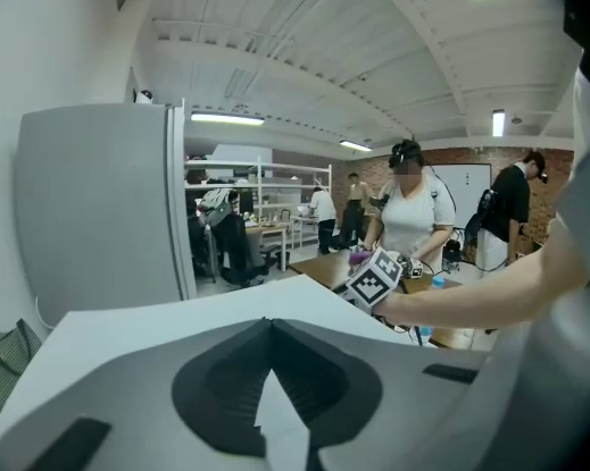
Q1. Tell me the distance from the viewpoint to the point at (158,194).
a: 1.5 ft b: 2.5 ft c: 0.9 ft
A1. a

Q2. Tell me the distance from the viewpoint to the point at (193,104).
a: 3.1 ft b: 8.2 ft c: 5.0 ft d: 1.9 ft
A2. b

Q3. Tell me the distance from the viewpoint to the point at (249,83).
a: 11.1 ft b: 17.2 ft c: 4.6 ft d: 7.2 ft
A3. d

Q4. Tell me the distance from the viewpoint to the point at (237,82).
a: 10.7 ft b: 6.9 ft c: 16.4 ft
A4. b

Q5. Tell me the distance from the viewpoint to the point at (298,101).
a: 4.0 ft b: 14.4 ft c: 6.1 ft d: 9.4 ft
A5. d

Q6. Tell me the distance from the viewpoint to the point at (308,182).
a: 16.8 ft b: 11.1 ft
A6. a

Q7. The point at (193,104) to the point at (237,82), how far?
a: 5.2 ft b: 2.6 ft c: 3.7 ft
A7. c

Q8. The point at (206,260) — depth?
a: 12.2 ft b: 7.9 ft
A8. b

